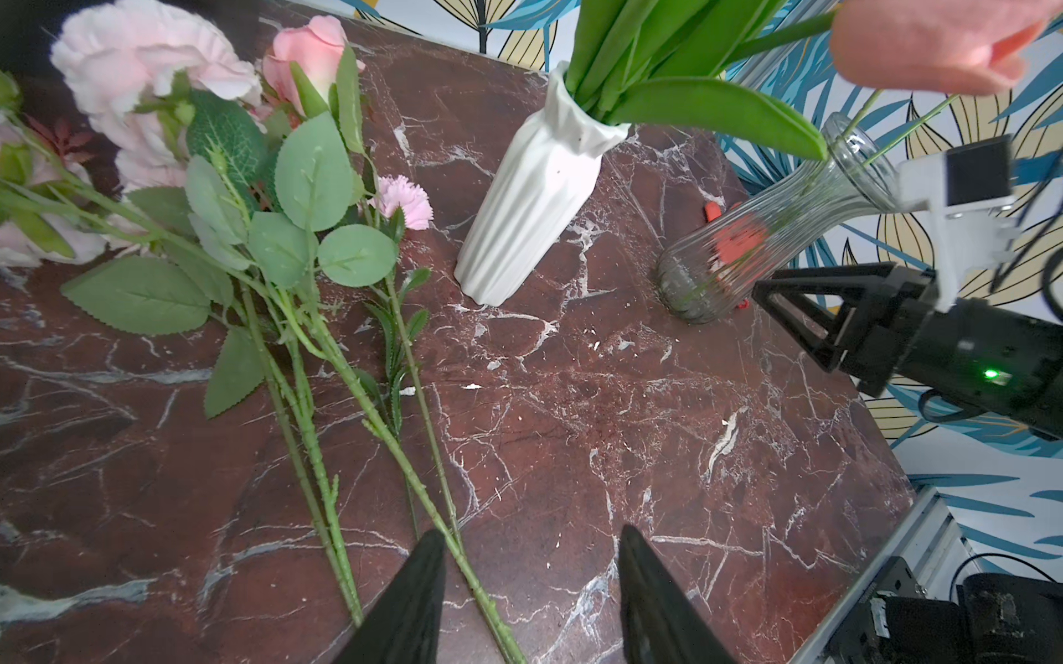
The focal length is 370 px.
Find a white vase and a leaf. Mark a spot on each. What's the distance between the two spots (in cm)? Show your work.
White vase: at (540, 190), depth ≈ 22.7 cm
Leaf: at (138, 294), depth ≈ 22.3 cm
Difference across the image ≈ 24.9 cm
Depth difference = 22.7 - 22.3 = 0.4 cm
Distance = sqrt(difference across the image^2 + depth difference^2) = sqrt(24.9^2 + 0.4^2) = 24.9 cm
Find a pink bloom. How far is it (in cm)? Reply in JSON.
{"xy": [396, 192], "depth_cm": 27.8}
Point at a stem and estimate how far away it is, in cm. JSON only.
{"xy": [404, 335], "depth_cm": 25.9}
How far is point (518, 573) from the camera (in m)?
0.266
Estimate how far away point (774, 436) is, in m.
0.460
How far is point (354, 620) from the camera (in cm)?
21.1
